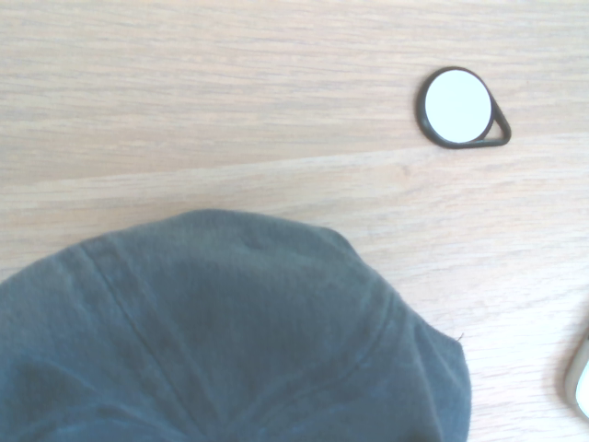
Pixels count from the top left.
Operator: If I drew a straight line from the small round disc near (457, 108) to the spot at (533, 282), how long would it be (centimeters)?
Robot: 8 cm.
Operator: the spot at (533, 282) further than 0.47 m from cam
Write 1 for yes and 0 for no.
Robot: 0
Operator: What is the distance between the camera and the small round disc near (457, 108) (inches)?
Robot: 9 in.
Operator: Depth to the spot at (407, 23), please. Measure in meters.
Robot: 0.23 m.
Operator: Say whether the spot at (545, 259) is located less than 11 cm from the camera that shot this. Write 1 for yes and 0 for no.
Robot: 0
